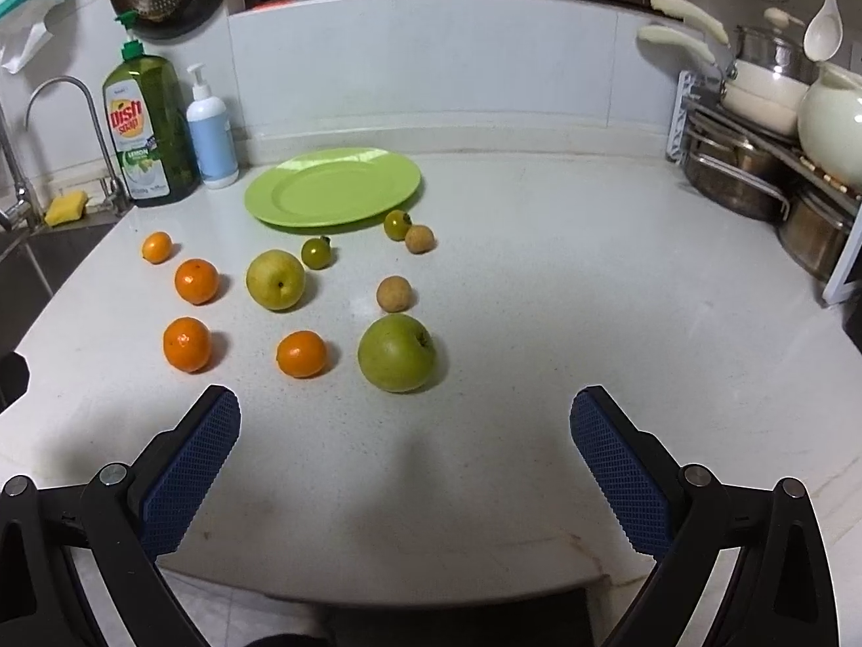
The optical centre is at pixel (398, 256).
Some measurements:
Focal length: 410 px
Please state where the green apple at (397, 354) is relative to the camera as three numbers (x, y, z) in cm, using axes x right, y down, z forward.
(-0.4, 5.1, 23.9)
